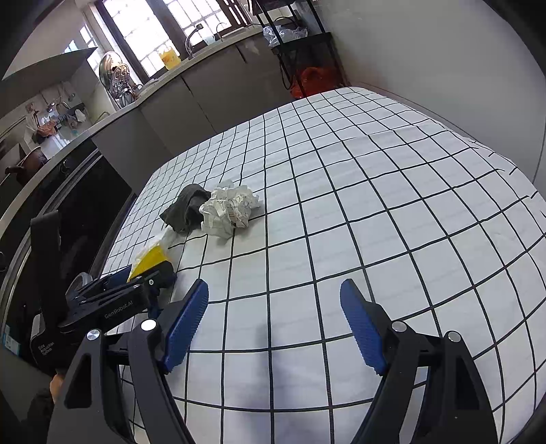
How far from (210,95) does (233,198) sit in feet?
3.70

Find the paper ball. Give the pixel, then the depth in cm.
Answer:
(230, 207), 20.8 cm

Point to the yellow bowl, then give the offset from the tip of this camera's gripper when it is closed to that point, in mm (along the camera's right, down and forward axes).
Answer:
(150,260), offset (-131, -8, 63)

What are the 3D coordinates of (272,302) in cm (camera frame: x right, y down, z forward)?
(-0.2, 5.5, 15.9)

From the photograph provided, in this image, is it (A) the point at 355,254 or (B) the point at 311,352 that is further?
(A) the point at 355,254

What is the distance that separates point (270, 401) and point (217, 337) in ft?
0.23

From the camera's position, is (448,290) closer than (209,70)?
Yes

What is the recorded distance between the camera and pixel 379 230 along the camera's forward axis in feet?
0.52

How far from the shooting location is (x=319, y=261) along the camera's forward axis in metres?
0.17

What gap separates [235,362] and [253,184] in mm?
221

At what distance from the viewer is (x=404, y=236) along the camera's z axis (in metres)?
0.14

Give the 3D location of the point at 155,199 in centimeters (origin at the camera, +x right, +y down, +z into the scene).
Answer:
(-28.2, -7.9, 43.6)

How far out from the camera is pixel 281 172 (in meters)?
0.27

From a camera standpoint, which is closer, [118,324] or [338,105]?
[118,324]

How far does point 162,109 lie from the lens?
0.99 meters

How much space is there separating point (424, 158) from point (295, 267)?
0.630ft

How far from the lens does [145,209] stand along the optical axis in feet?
1.40

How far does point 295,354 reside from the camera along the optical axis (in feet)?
0.41

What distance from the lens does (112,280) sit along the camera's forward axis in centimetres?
19.0
